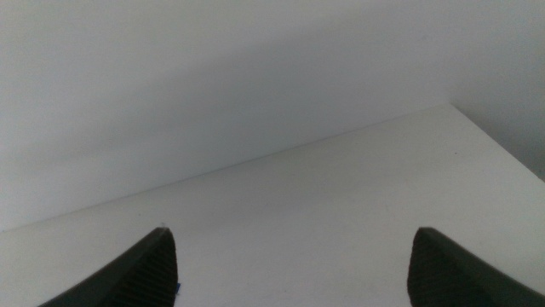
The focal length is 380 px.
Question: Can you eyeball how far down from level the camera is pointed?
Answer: 24°

